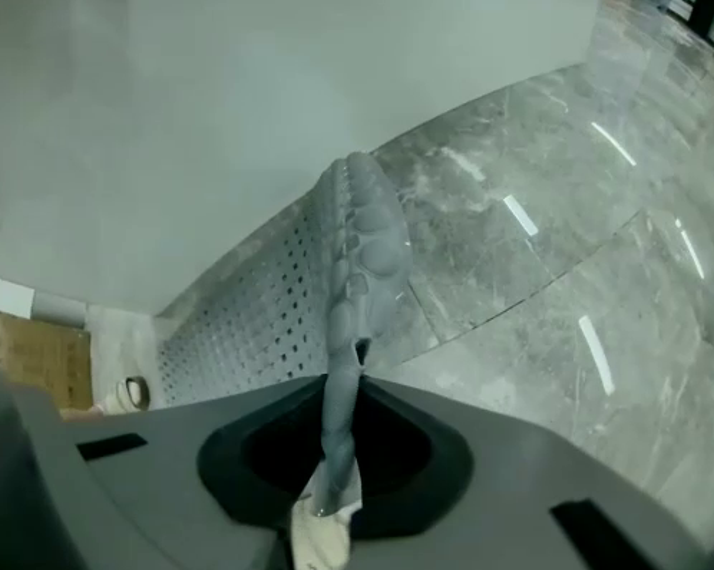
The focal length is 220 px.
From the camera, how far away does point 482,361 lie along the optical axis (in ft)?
0.79

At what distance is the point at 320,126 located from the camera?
26.9 centimetres

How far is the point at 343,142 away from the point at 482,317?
0.33 m

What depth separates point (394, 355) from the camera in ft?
0.91

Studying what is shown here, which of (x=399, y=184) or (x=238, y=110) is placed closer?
(x=238, y=110)

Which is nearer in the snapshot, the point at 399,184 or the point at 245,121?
the point at 245,121

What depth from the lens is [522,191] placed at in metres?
0.26

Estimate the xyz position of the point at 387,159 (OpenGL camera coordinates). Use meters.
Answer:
(0.056, 0.216, -0.336)

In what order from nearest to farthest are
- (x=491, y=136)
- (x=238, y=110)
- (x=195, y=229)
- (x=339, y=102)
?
1. (x=238, y=110)
2. (x=339, y=102)
3. (x=491, y=136)
4. (x=195, y=229)

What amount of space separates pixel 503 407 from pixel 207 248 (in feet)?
1.84

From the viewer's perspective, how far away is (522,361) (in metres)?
0.23

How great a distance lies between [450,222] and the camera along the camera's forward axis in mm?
285

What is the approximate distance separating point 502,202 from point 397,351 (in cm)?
25.6

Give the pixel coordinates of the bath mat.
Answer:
(261, 314)

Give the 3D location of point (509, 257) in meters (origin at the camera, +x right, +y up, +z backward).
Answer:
(0.202, 0.034, -0.252)

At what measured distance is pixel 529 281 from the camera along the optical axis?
0.24m

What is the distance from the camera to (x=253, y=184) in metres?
0.31

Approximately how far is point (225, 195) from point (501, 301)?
0.44 metres
